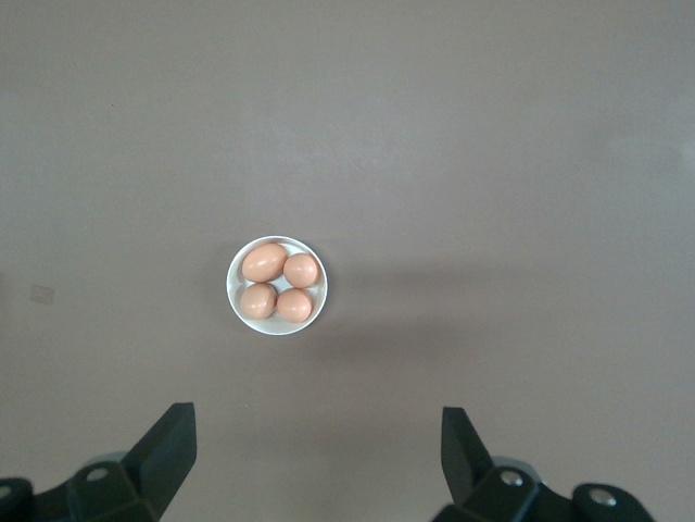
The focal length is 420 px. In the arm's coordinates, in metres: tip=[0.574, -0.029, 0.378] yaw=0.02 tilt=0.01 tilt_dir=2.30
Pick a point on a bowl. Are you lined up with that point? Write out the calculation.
Bowl: at (274, 325)
Spot straight below the gripper: (341, 277)
Offset right in the image: about -0.082 m
Offset up in the image: about -0.053 m
Image right, in the arm's axes = (cos(yaw), sin(yaw)) = (cos(0.02), sin(0.02)) = (1.000, 0.020)
Image up, in the arm's axes = (-sin(yaw), cos(yaw)) = (-0.020, 1.000)
Move = offset right * image right + offset up * image up = -0.082 * (1.000, 0.020) + (-0.053) * (-0.020, 1.000) = (-0.081, -0.055) m
New position = tip + move = (0.574, -0.029) + (-0.081, -0.055) = (0.493, -0.084) m
Length of the move = sqrt((-0.081)^2 + (-0.055)^2) = 0.098 m
Lined up (within 0.02 m)? 0.098 >= 0.02, so no
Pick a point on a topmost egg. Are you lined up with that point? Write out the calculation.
Topmost egg: at (264, 263)
Spot straight below the gripper: (341, 277)
Offset right in the image: about -0.091 m
Offset up in the image: about 0.024 m
Image right, in the arm's axes = (cos(yaw), sin(yaw)) = (cos(0.02), sin(0.02)) = (1.000, 0.020)
Image up, in the arm's axes = (-sin(yaw), cos(yaw)) = (-0.020, 1.000)
Move = offset right * image right + offset up * image up = -0.091 * (1.000, 0.020) + 0.024 * (-0.020, 1.000) = (-0.091, 0.022) m
New position = tip + move = (0.574, -0.029) + (-0.091, 0.022) = (0.483, -0.007) m
Length of the move = sqrt((-0.091)^2 + 0.022^2) = 0.094 m
Lined up (within 0.02 m)? 0.094 >= 0.02, so no
